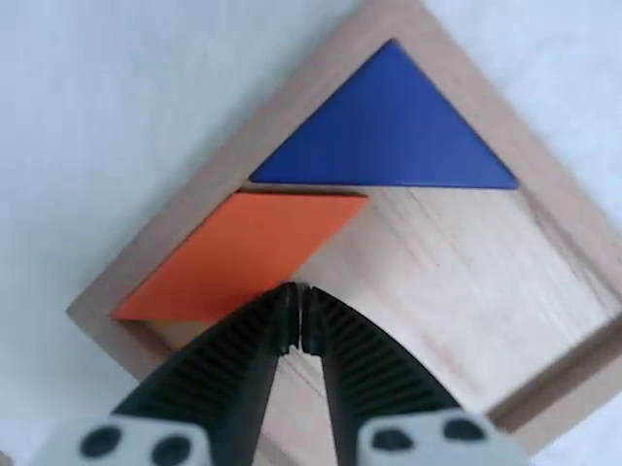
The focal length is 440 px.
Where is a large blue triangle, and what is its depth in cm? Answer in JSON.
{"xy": [388, 127], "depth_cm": 12.0}
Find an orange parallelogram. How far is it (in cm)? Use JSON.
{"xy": [243, 252], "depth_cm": 12.9}
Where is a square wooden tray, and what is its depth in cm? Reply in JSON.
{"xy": [545, 208], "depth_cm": 12.5}
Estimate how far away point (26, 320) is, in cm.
13.8
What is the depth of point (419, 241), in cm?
13.1
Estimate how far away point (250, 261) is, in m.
0.130
